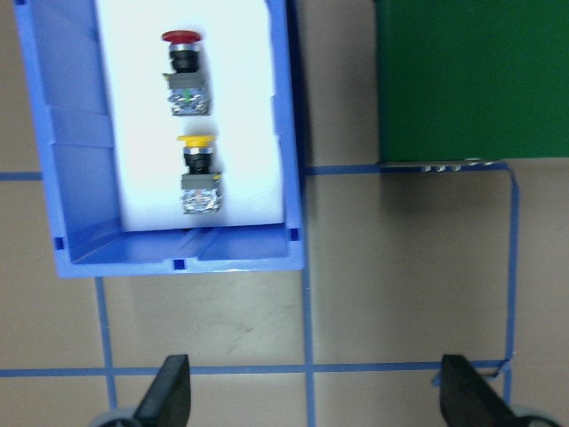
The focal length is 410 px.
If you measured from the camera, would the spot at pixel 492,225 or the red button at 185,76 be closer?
the red button at 185,76

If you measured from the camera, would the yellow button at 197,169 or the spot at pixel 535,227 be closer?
the yellow button at 197,169

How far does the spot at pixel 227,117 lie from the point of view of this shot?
roughly 42 centimeters

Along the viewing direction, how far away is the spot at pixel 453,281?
roughly 48 centimeters

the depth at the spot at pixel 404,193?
roughly 47 centimeters

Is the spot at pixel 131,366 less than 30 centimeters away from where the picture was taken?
no

